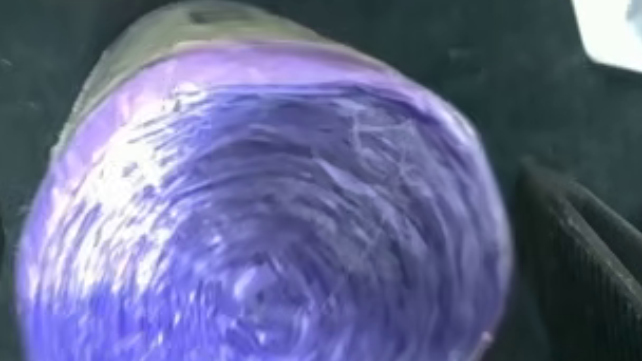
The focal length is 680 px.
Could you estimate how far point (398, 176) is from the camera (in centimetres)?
8.1

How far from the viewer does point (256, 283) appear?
0.264 feet

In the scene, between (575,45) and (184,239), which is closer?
(184,239)

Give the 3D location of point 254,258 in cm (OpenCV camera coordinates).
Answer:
(-0.8, 0.9, 8.0)

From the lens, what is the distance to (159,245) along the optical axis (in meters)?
0.076

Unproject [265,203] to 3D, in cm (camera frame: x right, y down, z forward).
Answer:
(-0.7, 0.3, 7.8)

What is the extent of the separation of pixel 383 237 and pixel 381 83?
0.018 metres

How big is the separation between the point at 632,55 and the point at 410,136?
12.9 centimetres

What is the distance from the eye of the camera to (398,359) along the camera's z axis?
0.088m

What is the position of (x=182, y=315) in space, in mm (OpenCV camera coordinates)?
(-16, 16, 79)

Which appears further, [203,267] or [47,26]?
[47,26]

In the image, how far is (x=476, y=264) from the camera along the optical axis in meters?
0.087

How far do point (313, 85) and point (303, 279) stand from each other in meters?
0.023

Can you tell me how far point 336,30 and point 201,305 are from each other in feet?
0.398

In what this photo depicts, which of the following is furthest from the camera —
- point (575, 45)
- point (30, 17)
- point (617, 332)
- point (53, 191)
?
point (575, 45)

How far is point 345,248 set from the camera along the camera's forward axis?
82mm

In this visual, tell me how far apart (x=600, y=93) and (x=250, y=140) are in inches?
6.28

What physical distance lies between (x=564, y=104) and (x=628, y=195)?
3.6cm

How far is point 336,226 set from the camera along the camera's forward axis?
0.265 feet

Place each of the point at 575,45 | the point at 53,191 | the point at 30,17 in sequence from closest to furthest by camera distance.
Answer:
the point at 53,191
the point at 30,17
the point at 575,45

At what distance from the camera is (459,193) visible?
83 mm

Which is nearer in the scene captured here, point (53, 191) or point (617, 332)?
point (53, 191)

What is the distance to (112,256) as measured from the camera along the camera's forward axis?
0.247 ft
